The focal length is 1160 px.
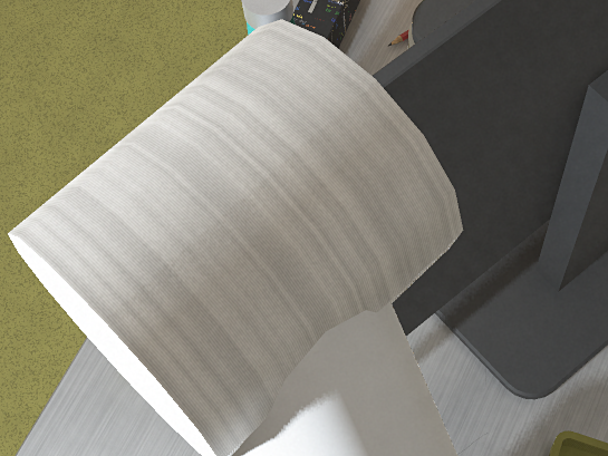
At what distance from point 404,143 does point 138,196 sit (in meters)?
0.061

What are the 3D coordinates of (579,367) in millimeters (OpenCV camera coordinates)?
(209, 106, 877)

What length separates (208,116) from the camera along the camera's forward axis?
266 millimetres

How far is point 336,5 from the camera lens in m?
0.991

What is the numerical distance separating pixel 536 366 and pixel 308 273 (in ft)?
2.138

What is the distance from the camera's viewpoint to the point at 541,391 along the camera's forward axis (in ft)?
2.853

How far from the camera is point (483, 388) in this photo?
88.4 centimetres

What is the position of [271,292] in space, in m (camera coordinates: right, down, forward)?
(-0.007, 0.014, 0.254)

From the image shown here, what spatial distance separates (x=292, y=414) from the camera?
26.8 cm

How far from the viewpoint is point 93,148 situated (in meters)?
2.001

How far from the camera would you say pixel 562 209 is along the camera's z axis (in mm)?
802

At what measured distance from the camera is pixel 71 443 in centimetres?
88.7

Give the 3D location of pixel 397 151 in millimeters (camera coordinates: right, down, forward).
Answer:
(21, -17, 263)

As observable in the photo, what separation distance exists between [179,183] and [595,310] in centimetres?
69.1

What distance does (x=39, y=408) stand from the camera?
1.806 m

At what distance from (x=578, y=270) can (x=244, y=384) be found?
67.8 cm
